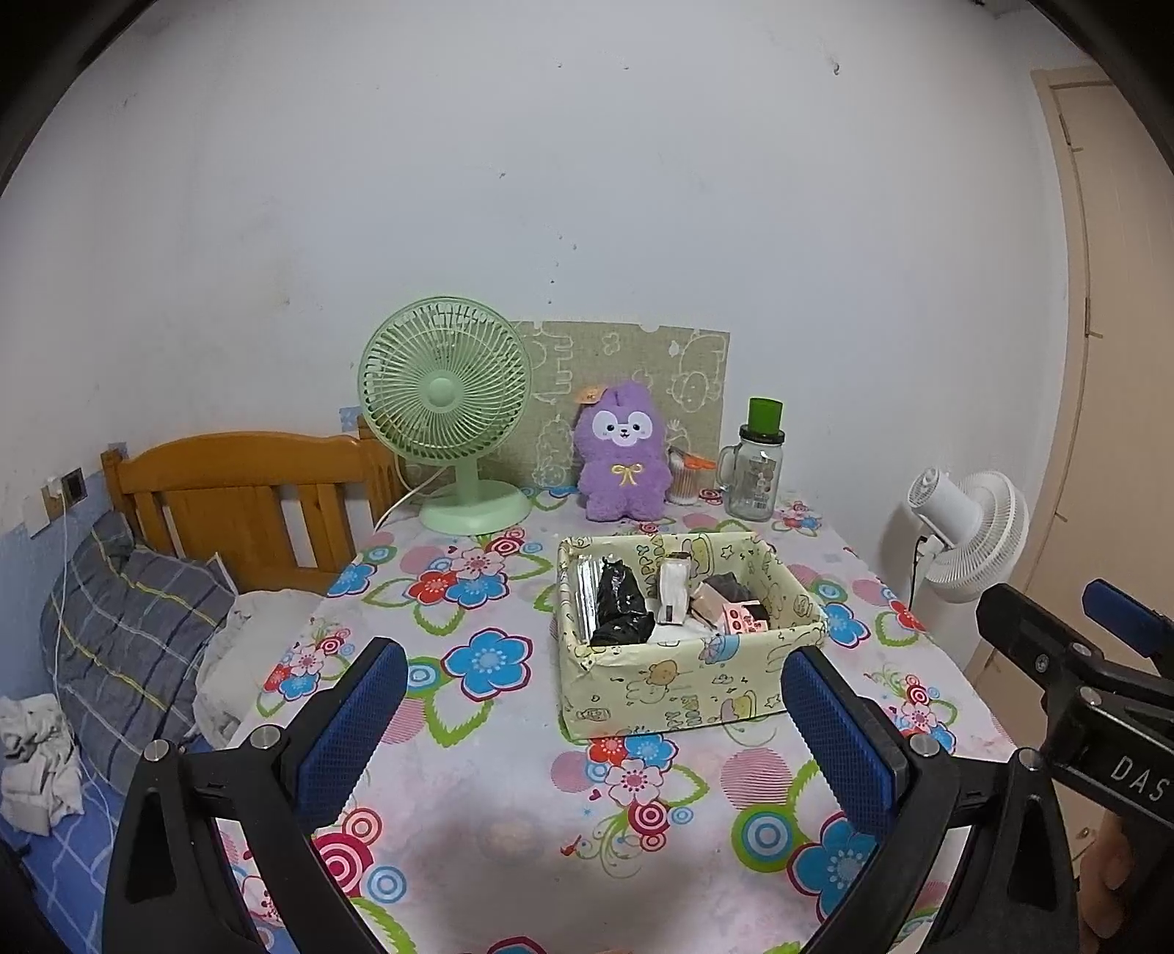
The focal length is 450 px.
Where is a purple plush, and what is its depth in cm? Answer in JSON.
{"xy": [624, 460], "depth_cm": 65.1}
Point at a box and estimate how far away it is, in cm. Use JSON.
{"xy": [682, 686], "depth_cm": 29.4}
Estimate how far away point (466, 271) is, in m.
0.63
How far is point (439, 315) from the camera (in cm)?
46.4
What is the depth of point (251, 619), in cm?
53.2
